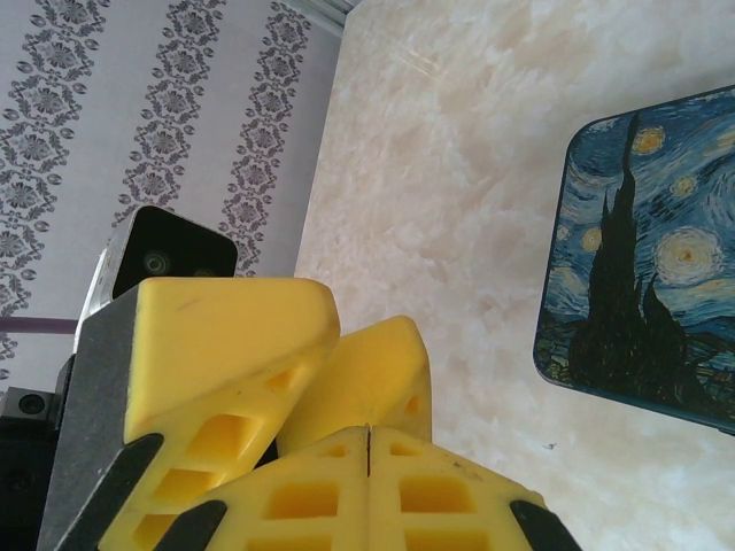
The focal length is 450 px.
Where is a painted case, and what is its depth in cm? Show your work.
Position in the image: (636, 327)
Opposite edges: (634, 111), (634, 404)
Size in the image = 404 - 111 = 293 px
Actual size: about 12.8 cm
Distance = focal length * actual size / size in the image = 450 * 12.8 / 293 = 19.7 cm
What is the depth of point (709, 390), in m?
0.158
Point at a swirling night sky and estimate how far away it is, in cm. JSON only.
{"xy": [682, 160], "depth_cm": 18.0}
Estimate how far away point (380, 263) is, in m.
0.479
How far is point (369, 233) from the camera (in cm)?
50.9
